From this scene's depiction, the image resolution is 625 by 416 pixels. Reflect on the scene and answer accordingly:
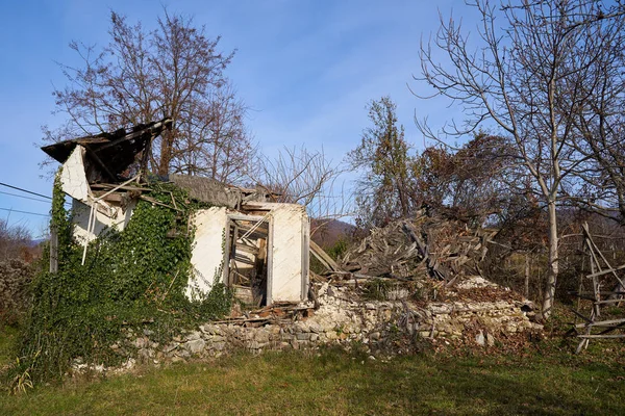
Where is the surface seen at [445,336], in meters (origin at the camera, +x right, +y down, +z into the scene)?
(3.05, 2.95, 10.48)

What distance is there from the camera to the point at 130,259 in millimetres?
9812

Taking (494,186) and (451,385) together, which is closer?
(451,385)

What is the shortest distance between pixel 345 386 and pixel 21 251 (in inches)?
703

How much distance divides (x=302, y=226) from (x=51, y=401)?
608 cm

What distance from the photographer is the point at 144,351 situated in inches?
352

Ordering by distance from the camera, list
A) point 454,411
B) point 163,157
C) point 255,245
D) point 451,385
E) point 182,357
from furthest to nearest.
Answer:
point 163,157, point 255,245, point 182,357, point 451,385, point 454,411

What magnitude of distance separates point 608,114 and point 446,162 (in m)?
10.1

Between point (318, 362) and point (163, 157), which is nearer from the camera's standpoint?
point (318, 362)

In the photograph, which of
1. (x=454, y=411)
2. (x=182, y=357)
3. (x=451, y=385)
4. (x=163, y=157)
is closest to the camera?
(x=454, y=411)

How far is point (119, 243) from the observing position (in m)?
9.88

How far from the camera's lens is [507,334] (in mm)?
11016

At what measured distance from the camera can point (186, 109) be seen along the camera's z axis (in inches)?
847

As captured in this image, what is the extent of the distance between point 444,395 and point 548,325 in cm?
591

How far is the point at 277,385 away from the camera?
7.86m

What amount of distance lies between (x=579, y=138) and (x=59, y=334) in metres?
13.4

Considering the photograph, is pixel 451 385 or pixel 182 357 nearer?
pixel 451 385

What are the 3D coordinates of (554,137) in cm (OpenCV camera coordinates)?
(631, -183, 1191)

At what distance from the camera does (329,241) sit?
76.9ft

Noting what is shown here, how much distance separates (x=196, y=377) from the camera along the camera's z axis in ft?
27.1

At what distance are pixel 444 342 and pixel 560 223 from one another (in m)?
8.49

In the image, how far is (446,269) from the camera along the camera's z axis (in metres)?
12.6

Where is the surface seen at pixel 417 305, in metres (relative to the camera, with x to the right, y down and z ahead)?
(2.51, 2.33, 10.95)
